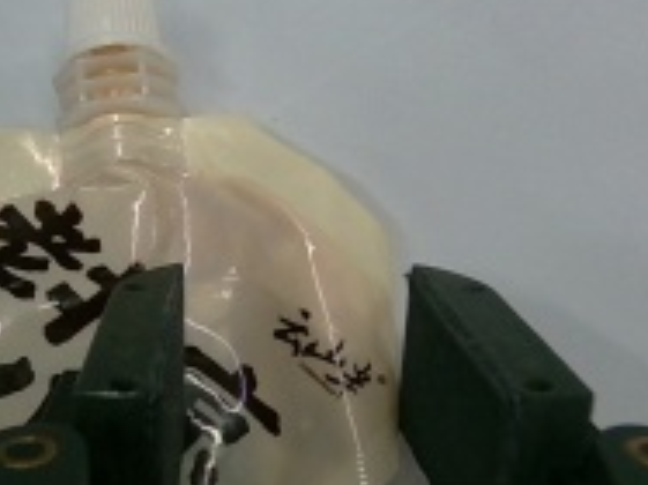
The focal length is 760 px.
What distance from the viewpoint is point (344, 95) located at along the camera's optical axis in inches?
5.67

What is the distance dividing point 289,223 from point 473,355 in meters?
0.03

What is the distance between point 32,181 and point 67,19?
37 millimetres

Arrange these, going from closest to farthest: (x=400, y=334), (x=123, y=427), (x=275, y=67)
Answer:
(x=123, y=427), (x=400, y=334), (x=275, y=67)

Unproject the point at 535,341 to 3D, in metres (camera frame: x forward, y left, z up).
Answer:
(0.079, -0.021, -0.010)

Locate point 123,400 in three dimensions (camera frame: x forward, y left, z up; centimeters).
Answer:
(6.7, 1.9, -1.4)

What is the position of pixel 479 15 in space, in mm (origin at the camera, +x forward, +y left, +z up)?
(154, -30, 44)

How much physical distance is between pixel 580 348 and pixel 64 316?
0.258 ft

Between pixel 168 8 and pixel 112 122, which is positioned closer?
pixel 112 122

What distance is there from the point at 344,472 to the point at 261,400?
1.5 cm

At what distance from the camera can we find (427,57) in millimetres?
149

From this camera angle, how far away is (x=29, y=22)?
6.05 inches

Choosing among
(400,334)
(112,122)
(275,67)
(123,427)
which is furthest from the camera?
(275,67)

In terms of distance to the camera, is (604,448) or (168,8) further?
(168,8)

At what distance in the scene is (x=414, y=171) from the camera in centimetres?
13.6

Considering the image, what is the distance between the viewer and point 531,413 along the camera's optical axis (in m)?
0.07

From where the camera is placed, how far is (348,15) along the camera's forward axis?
15.4 centimetres

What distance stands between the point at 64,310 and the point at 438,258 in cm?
6.1

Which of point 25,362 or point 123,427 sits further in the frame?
point 25,362

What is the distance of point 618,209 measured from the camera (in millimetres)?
132

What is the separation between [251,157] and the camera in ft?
0.36

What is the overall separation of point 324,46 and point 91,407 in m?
0.10

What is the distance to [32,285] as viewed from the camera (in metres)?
0.11
